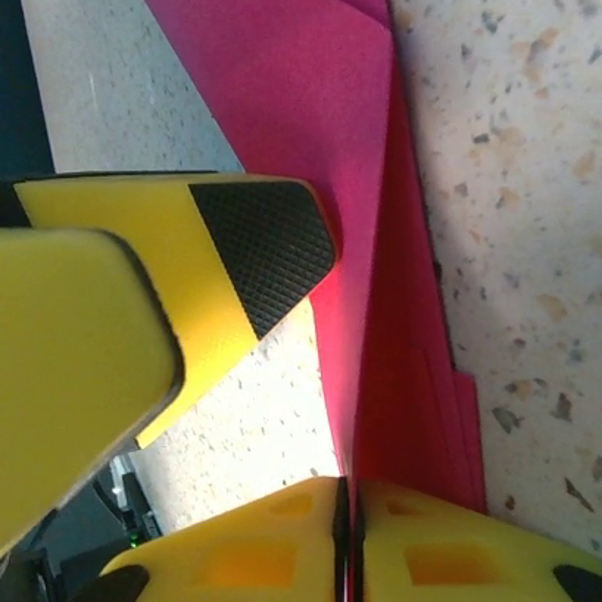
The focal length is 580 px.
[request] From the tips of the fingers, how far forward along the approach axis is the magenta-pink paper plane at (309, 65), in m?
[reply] 0.026 m
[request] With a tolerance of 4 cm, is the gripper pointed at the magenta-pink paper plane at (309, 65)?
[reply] no
